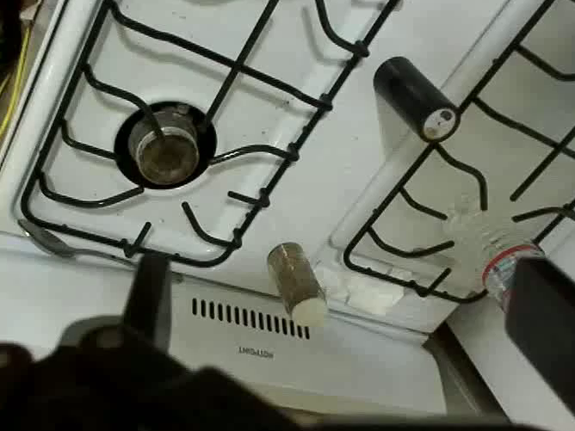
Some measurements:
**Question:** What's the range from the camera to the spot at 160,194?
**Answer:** 62.9 centimeters

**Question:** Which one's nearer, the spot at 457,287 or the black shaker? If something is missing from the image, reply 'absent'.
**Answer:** The black shaker

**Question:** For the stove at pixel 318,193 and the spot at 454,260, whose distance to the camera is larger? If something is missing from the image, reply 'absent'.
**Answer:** The spot at 454,260

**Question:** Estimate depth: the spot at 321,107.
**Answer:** 61.6 centimeters

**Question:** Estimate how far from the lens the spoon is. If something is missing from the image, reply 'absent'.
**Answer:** 58.9 centimeters

